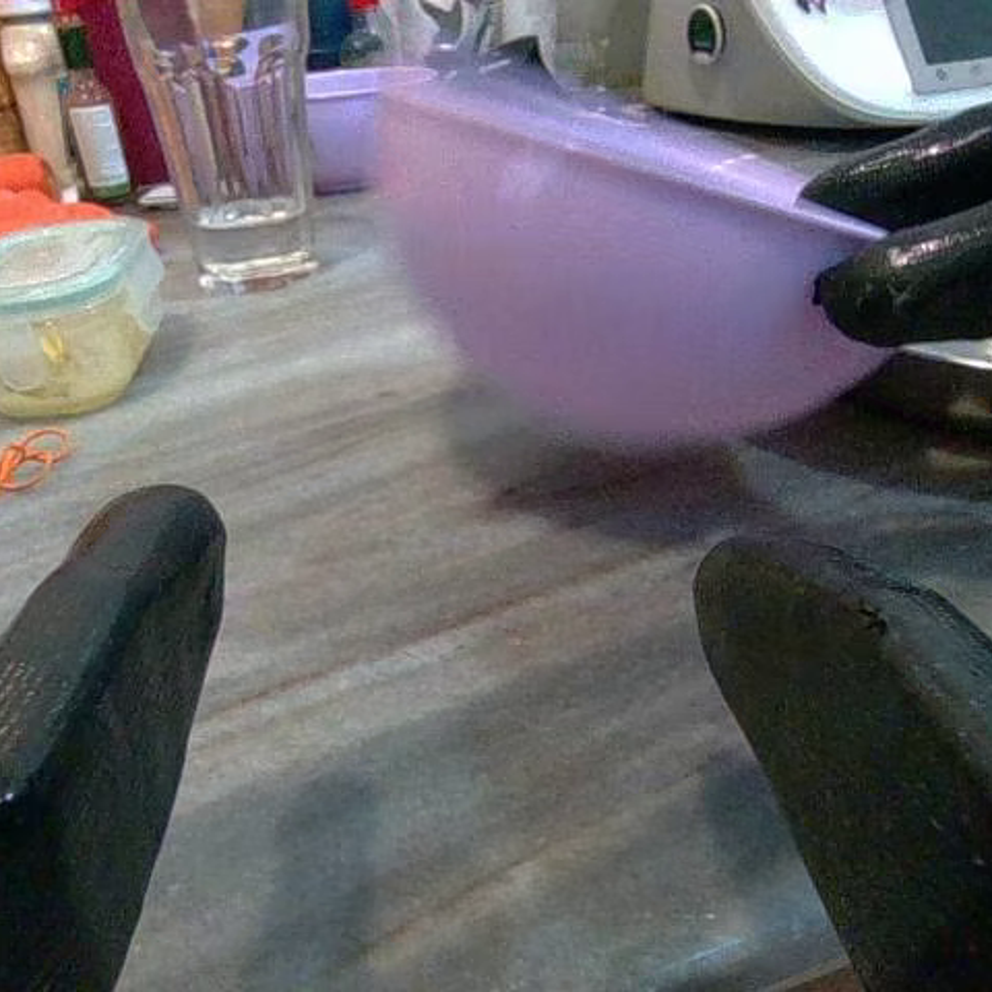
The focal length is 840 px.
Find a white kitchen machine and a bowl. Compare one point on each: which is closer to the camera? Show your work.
White kitchen machine: at (794, 63), depth ≈ 51.8 cm
Bowl: at (621, 263), depth ≈ 15.4 cm
Depths: 15.4 < 51.8
Closer to the camera: bowl
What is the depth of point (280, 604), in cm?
19.9
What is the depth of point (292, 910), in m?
0.134
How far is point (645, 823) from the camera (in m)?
0.142
